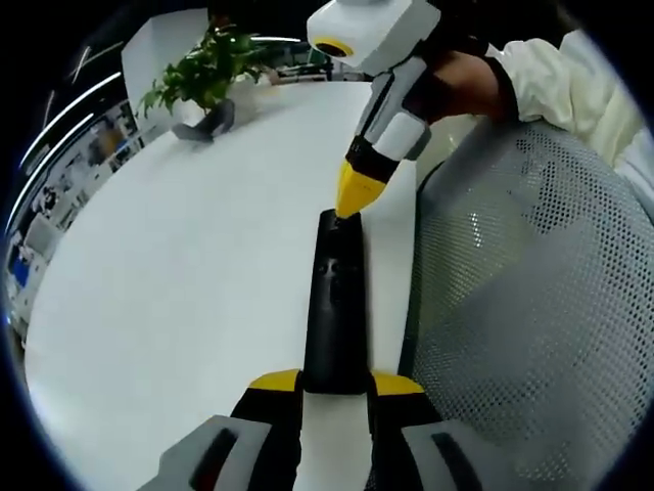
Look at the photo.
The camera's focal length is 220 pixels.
Comparing the spot at 498,181 and the white bench near 184,265, the smaller distance from the camera belongs to the spot at 498,181.
Between the white bench near 184,265 and the spot at 249,262, the distance is 8.1 cm.
Looking at the spot at 245,298 and the spot at 280,236, what sits nearer the lens is the spot at 245,298.
